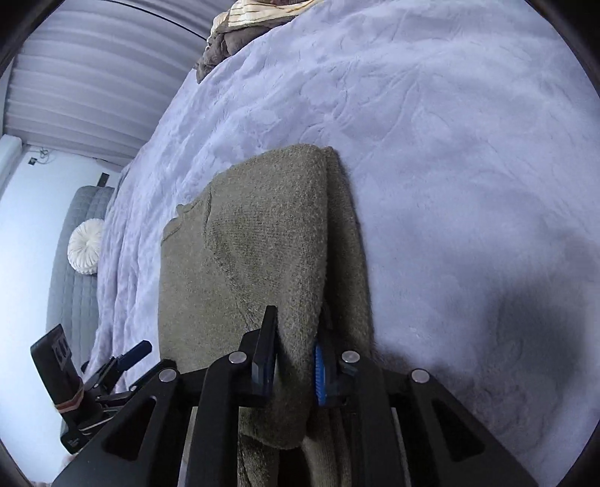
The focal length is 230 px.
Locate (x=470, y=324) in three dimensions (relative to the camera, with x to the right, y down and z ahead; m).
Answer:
(0.066, 0.026, 0.064)

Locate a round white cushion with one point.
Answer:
(85, 247)

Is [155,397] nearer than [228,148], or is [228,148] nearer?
[155,397]

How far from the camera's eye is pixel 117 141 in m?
1.281

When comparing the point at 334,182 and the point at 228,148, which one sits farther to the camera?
the point at 228,148

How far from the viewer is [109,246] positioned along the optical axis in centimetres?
88.9

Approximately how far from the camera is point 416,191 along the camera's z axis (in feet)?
0.292

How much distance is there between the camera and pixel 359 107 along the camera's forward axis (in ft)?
0.378

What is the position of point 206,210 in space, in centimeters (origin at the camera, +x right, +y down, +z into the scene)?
(-6.9, -3.4, 16.9)

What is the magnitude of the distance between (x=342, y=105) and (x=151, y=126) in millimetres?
1812

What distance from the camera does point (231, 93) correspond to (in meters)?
0.222

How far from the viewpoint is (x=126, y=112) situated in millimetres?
1081

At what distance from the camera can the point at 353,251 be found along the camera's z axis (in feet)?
0.348

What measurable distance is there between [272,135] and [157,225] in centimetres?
30.9

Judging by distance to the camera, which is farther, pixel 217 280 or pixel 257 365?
pixel 217 280

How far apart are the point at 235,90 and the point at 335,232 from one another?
0.757 feet

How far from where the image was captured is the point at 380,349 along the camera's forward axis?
88 millimetres

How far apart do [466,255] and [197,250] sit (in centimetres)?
17.6
